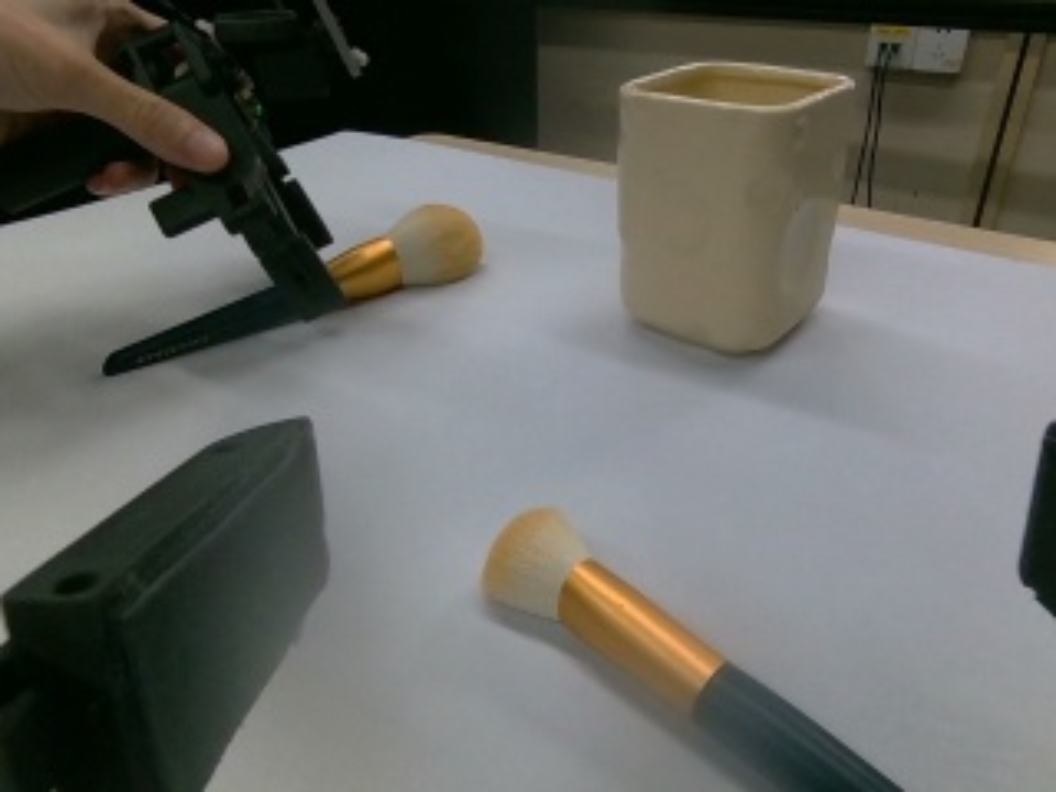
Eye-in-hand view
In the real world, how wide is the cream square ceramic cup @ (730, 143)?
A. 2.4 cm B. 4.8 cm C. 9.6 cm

C. 9.6 cm

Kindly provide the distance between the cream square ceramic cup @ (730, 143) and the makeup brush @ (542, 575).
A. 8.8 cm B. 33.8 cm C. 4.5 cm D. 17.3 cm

D. 17.3 cm

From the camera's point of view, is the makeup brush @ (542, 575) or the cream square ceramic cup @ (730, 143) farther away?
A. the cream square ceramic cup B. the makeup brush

A. the cream square ceramic cup

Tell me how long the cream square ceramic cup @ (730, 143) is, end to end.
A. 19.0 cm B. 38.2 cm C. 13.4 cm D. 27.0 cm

C. 13.4 cm

